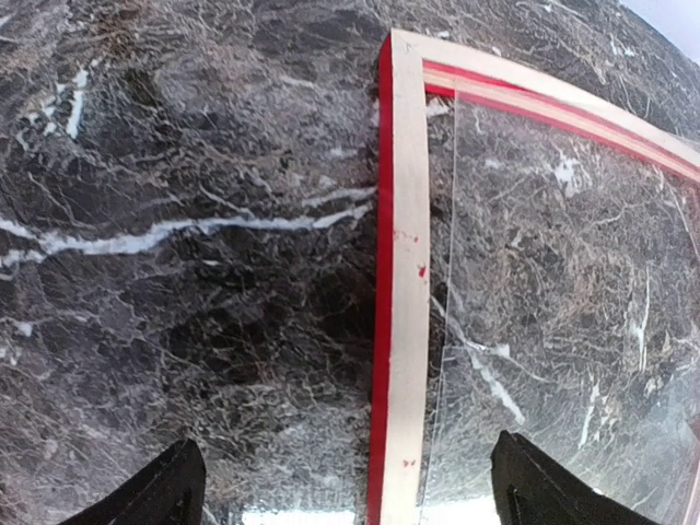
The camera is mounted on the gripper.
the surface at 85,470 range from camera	12.1 centimeters.
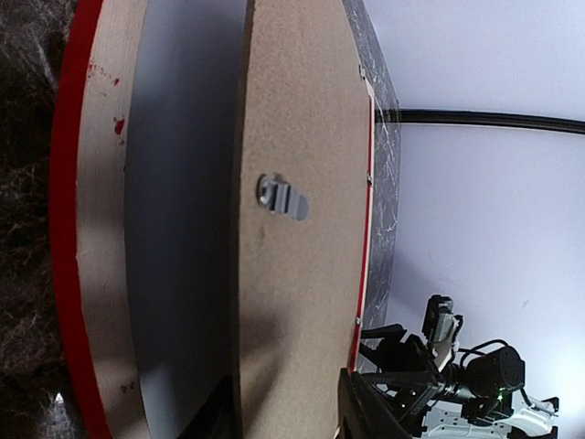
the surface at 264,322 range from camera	8.6 centimeters.
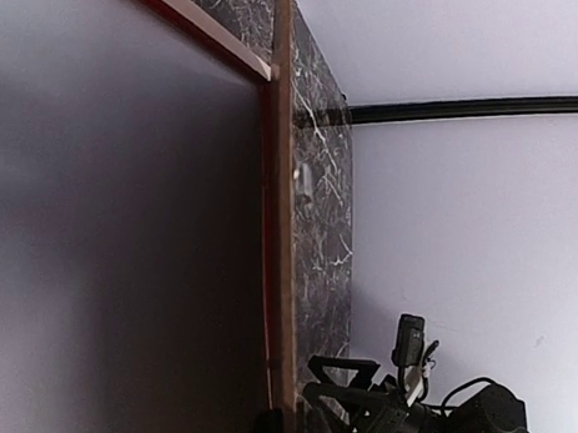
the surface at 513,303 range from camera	78.9 centimeters.
